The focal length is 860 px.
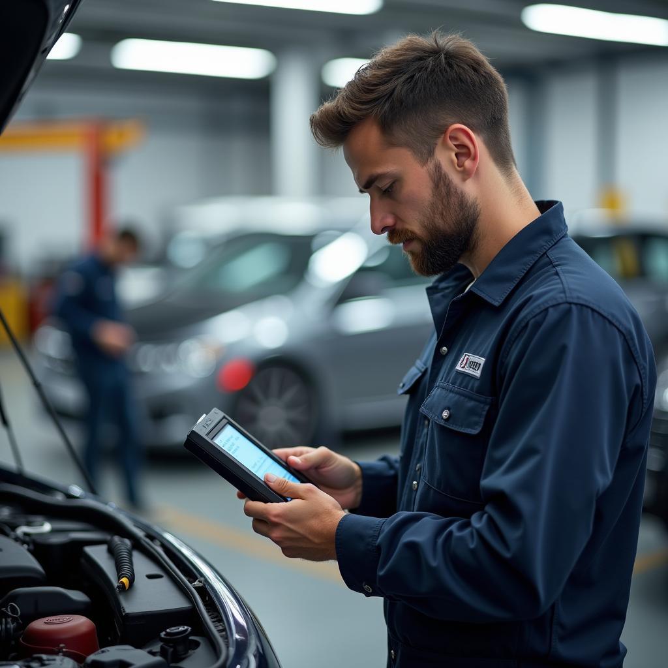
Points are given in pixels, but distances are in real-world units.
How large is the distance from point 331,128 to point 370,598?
8.77 feet

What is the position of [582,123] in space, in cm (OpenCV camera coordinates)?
(464, -393, 1602)

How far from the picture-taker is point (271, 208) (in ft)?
33.1

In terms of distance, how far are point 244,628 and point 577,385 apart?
0.73 m

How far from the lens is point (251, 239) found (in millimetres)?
6488

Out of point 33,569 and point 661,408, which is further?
point 661,408

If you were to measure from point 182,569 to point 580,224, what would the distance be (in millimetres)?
5633

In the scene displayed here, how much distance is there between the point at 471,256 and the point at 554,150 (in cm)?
1599

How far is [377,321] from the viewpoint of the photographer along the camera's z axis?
5.88 meters

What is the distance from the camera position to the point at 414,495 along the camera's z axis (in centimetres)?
145

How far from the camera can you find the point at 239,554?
13.6 ft

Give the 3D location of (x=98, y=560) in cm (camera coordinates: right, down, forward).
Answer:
(-48, 46, 174)

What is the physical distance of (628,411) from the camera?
1253 mm

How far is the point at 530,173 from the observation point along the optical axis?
16984 mm

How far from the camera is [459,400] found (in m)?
1.34

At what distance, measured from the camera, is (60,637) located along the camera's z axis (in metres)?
1.46

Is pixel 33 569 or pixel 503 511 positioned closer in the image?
pixel 503 511

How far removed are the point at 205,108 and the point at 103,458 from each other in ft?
51.6

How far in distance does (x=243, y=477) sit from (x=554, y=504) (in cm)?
58

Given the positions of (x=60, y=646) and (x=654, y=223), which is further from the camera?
(x=654, y=223)

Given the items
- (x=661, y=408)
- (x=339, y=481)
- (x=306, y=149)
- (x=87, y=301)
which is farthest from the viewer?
(x=306, y=149)

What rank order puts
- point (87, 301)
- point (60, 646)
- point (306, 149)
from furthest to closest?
point (306, 149) → point (87, 301) → point (60, 646)

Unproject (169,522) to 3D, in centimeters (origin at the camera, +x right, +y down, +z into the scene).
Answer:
(-89, 102, 463)
